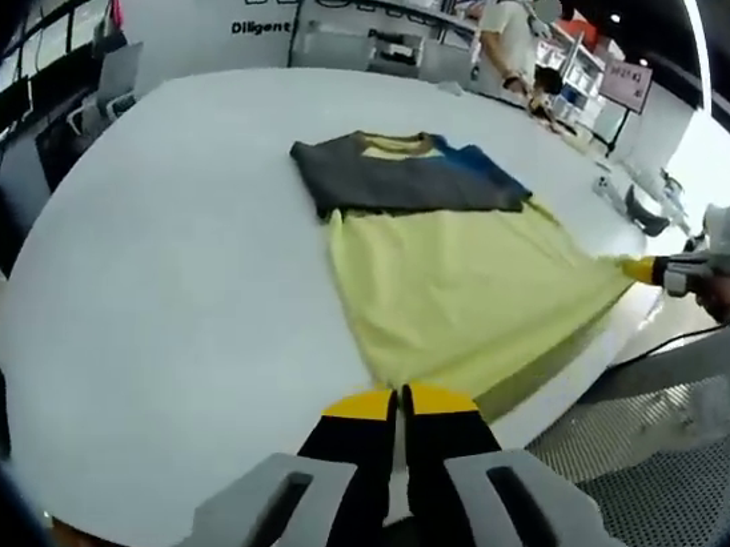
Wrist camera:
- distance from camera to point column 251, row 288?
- approximately 20.4 centimetres
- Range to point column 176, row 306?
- approximately 17.9 centimetres
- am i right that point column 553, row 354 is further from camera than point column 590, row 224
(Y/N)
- N
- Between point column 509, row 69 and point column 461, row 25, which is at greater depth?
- point column 461, row 25
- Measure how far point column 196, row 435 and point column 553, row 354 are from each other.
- approximately 28.0 centimetres
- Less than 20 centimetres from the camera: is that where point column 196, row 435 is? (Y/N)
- Y
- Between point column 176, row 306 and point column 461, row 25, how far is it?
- approximately 276.1 centimetres
